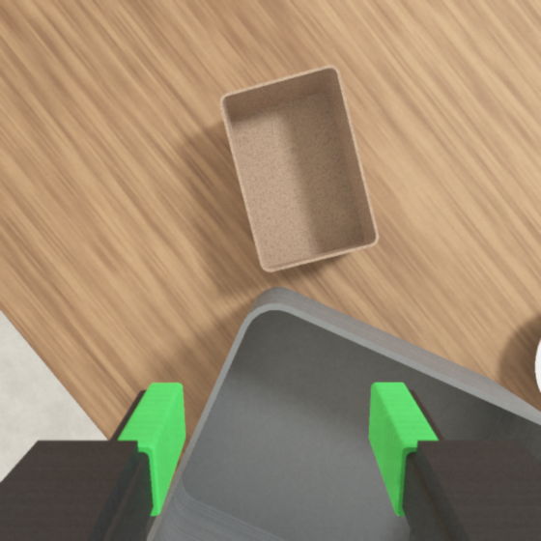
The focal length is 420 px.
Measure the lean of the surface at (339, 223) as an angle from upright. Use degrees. 90 degrees
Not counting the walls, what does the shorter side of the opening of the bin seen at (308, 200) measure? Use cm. 6 centimetres
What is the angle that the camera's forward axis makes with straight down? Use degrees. 4 degrees
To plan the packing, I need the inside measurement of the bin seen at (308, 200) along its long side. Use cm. 10 centimetres
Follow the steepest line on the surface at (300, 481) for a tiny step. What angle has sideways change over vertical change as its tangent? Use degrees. 90 degrees
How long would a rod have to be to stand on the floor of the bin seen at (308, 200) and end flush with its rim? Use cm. 4 centimetres
